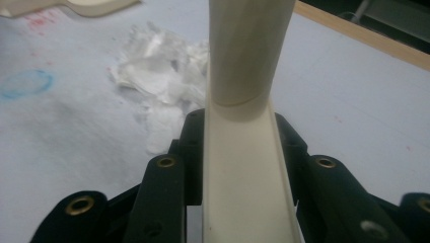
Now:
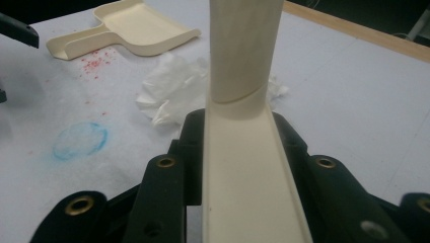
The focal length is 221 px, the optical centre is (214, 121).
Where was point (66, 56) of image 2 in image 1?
[9, 14]
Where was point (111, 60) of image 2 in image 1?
[55, 19]
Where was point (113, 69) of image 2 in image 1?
[57, 27]
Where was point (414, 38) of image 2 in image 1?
[360, 18]
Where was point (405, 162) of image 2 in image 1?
[288, 94]
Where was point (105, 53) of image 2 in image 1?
[50, 13]
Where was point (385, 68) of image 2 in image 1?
[296, 30]
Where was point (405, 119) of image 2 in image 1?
[298, 67]
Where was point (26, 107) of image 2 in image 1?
out of view
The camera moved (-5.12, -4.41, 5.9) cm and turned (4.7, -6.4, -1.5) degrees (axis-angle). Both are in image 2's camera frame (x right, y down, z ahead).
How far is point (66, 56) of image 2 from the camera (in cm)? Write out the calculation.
Same point in image 1: (9, 14)
Lens distortion: small
Without the rotation = (9, 14) rotated by (-4.7, 6.4, 1.5) degrees = (59, 39)
Shift in y = 39 - 56 = -17 px
Pixels from centre = 39 - 121 = -82 px
Depth = (focal length * move down - pixels from centre * move ahead) / shift = (221 * (-4.41) - (-82) * 5.9) / (-17) = (-974.61 - (-483.8)) / (-17) = -490.81 / (-17) = 28.9 cm
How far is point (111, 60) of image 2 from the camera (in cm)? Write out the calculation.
Same point in image 1: (55, 19)
Lens distortion: small
Without the rotation = (55, 19) rotated by (-4.7, 6.4, 1.5) degrees = (96, 43)
Shift in y = 43 - 60 = -17 px
Pixels from centre = 43 - 121 = -78 px
Depth = (focal length * move down - pixels from centre * move ahead) / shift = (221 * (-4.41) - (-78) * 5.9) / (-17) = (-974.61 - (-460.2)) / (-17) = -514.41 / (-17) = 30.3 cm
